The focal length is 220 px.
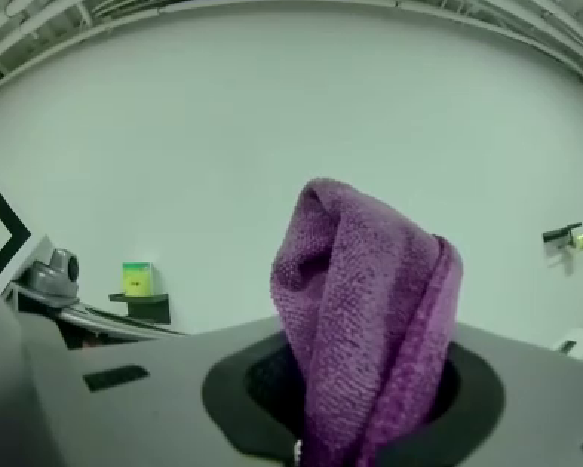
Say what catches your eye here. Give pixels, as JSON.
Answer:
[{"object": "cloth", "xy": [367, 292]}]

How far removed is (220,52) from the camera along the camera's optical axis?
0.87 metres

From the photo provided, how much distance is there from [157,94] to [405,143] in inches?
42.57

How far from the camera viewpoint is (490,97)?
0.77m

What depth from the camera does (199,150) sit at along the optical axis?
2.594 ft

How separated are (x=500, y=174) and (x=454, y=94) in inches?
18.75

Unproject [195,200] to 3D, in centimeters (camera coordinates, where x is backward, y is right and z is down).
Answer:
(-76.4, -32.8, -10.3)

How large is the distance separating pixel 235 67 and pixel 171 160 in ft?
1.60

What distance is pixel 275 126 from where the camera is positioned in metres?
0.79

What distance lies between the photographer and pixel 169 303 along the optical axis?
72.1 cm

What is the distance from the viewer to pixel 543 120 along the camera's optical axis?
0.73m

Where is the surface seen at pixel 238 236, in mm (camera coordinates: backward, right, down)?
(-737, -169, 11)

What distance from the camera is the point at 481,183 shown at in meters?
0.71

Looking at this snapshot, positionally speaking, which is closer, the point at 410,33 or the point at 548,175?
the point at 548,175

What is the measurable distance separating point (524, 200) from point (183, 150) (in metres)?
1.50

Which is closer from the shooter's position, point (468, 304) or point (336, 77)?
point (468, 304)

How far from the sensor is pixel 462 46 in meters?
0.84
